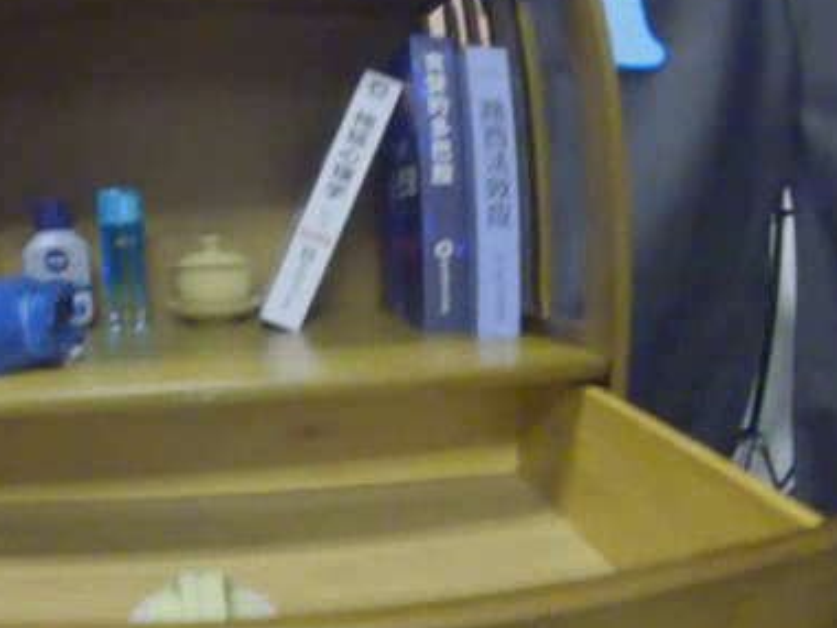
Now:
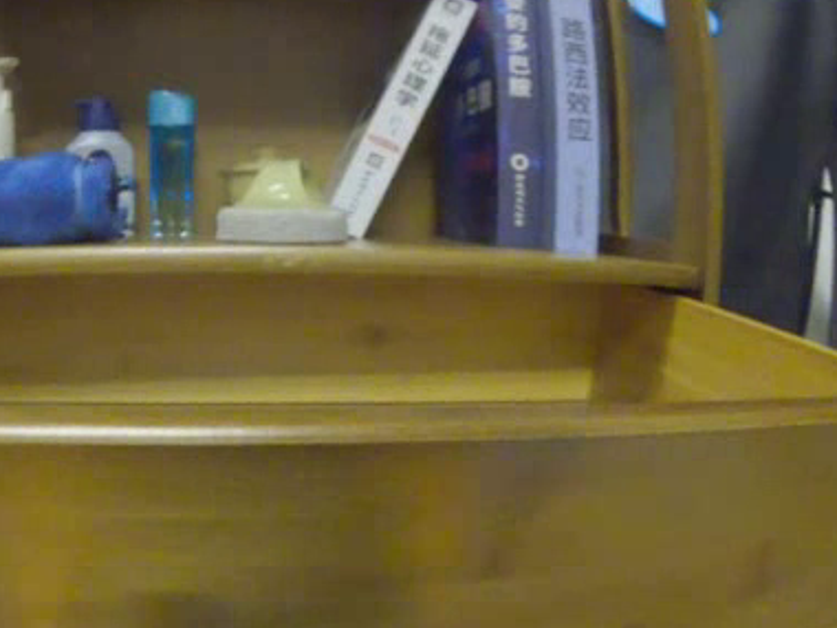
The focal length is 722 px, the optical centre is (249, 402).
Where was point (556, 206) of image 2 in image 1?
[478, 292]
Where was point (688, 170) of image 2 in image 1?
[600, 257]
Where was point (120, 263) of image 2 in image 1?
[69, 403]
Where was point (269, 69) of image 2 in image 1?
[211, 148]
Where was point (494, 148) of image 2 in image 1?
[420, 236]
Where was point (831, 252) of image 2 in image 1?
[794, 264]
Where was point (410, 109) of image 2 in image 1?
[340, 200]
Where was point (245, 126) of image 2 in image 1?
[192, 212]
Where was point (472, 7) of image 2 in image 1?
[397, 89]
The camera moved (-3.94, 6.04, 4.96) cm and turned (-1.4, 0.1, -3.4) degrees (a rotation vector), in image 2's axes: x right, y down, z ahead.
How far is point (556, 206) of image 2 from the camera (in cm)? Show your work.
Same point in image 1: (478, 292)
Lens distortion: too large to triangulate
Depth ≈ 45.6 cm
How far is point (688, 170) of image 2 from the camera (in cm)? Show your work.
Same point in image 1: (600, 257)
Lens distortion: too large to triangulate
Depth ≈ 36.2 cm
